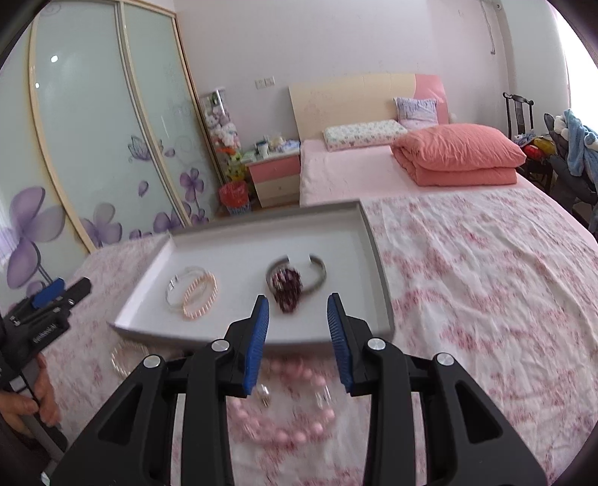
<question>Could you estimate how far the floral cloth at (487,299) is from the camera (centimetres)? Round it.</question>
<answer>About 17 cm</answer>
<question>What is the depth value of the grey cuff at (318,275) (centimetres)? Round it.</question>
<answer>About 26 cm</answer>
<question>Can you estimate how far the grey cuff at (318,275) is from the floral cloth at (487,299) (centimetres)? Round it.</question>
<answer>About 19 cm</answer>
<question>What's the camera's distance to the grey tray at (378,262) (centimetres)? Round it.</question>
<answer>About 22 cm</answer>
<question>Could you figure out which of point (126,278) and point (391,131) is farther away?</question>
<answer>Point (391,131)</answer>
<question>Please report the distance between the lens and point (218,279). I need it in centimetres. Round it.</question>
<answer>About 29 cm</answer>
